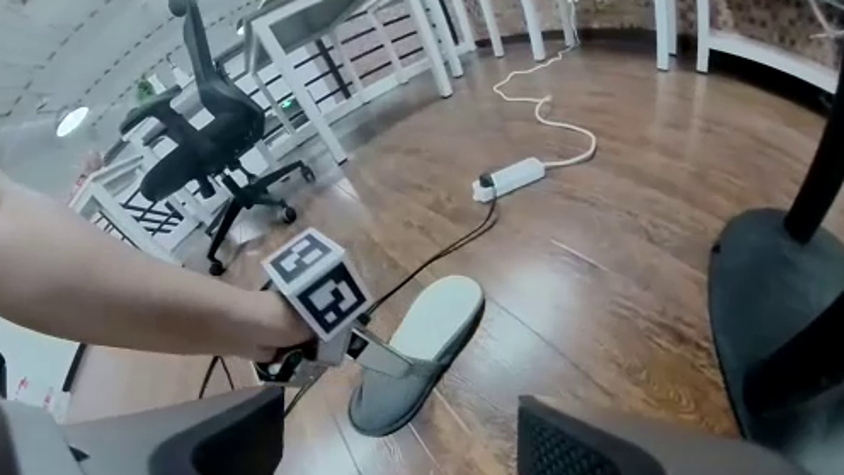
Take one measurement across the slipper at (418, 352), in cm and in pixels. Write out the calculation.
True size: about 33.6 cm
Edges: (361, 433), (471, 279)
Apparent size = sqrt((471 - 361)^2 + (433 - 279)^2) = 189 px
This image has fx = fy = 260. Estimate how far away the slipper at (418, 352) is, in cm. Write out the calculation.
Distance from the camera = focal length * true size / apparent size = 260 * 33.6 / 189 = 46.2 cm
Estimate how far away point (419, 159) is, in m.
0.933
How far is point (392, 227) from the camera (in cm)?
72.4
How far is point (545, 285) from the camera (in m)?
0.425
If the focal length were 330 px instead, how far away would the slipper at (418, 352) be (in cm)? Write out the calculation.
Distance from the camera = focal length * true size / apparent size = 330 * 33.6 / 189 = 58.7 cm
